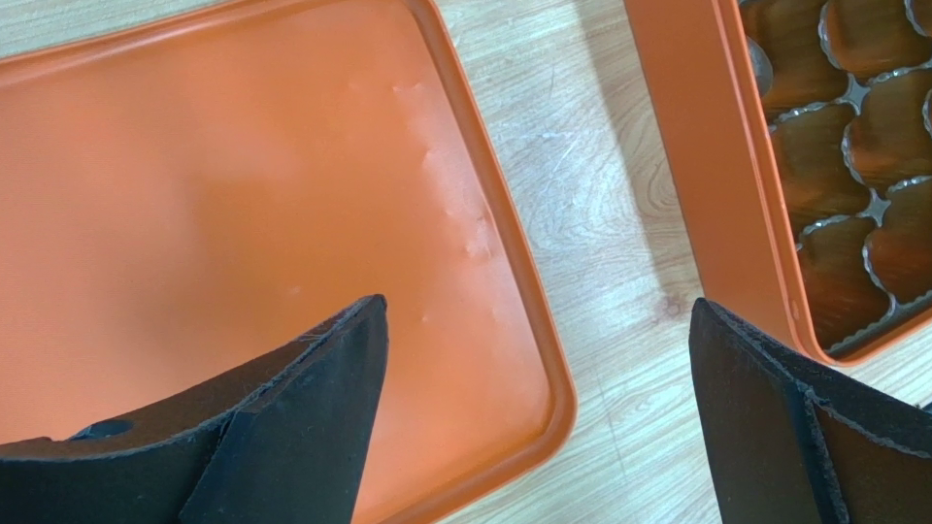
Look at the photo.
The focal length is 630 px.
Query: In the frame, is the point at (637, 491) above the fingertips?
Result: no
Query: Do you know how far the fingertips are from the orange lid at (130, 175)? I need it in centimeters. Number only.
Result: 13.5
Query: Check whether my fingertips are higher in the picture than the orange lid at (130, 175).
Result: no
